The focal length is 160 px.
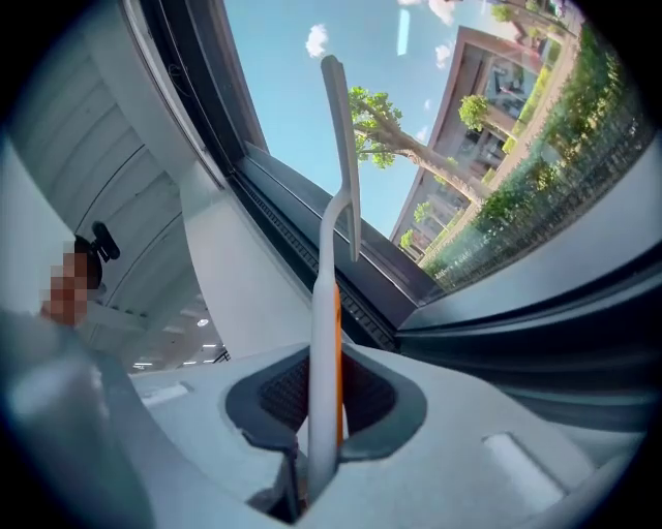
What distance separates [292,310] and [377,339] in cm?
17.6

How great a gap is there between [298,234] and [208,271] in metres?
0.284

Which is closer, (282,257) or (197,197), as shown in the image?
(282,257)

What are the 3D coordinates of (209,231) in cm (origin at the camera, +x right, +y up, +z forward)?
(-39.1, 11.1, 41.3)

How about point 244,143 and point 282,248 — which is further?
point 244,143

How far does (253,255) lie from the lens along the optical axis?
0.367 m

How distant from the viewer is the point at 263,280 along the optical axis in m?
0.338

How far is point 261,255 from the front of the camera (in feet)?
1.197

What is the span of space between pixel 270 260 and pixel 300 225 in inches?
4.82

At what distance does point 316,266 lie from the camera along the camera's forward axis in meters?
0.268

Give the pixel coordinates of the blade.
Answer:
[341, 146]

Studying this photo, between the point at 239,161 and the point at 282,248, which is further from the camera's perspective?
the point at 239,161

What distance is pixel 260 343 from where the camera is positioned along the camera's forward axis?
0.926 ft

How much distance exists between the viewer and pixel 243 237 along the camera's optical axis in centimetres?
39.3

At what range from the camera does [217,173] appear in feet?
1.431

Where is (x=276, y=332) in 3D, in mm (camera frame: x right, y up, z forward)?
(-114, -131, 292)

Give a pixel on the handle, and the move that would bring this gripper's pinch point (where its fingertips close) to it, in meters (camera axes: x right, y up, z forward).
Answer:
[328, 321], offset (0.004, 0.019, -0.013)

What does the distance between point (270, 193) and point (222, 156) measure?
27.6 centimetres

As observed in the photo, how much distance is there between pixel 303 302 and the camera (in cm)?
31.5
